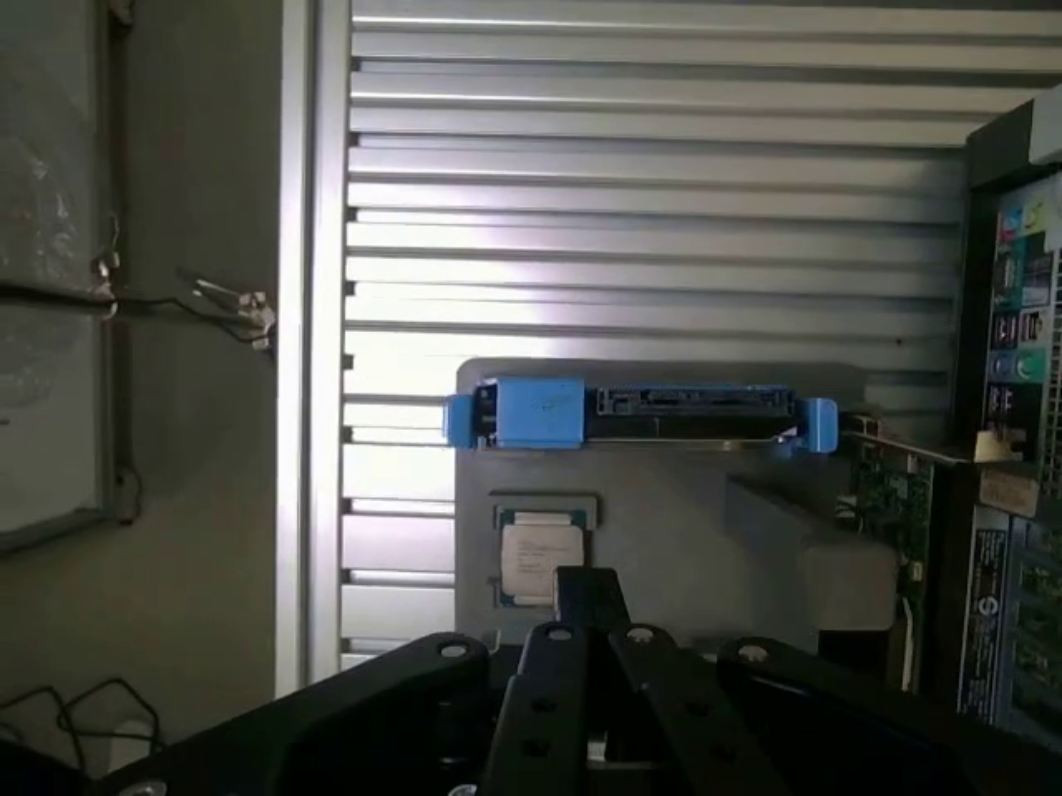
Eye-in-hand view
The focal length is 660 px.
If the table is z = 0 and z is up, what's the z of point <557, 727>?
Its height is 27.7 cm.

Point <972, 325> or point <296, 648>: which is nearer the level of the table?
Point <296, 648> is lower.

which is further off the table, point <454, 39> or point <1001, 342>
Point <1001, 342> is higher.

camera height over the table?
The camera is at 35.6 cm.

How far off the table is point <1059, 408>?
Its height is 6.7 cm.

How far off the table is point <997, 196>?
Its height is 2.2 cm.

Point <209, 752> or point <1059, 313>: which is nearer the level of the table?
It's point <1059, 313>.

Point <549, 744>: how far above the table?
It's 28.1 cm up.

